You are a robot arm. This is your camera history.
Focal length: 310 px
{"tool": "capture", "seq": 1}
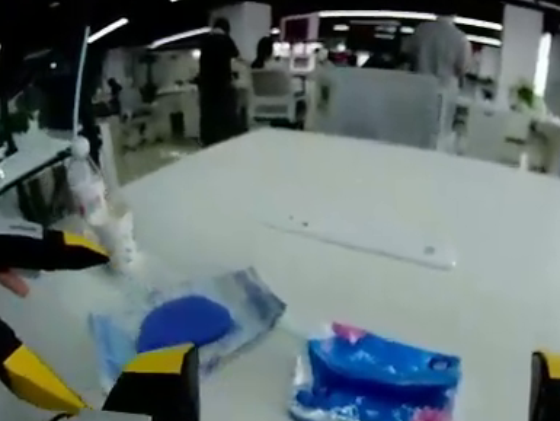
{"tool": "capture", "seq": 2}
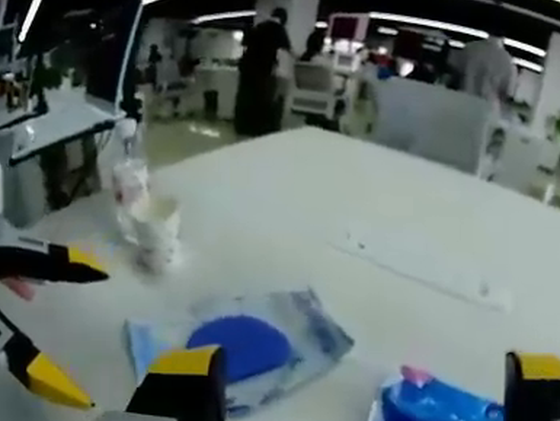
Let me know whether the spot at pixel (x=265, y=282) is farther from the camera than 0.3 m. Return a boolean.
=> true
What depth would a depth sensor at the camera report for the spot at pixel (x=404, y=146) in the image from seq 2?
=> approx. 1.142 m
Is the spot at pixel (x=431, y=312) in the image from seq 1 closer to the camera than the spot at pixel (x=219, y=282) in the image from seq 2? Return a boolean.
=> true
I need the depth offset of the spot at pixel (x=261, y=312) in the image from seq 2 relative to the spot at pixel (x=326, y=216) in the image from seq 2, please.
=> approx. -0.213 m
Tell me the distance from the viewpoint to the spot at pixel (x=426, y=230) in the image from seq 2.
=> approx. 0.503 m
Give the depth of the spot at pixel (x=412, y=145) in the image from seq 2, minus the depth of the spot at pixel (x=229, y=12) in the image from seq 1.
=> -3.855 m
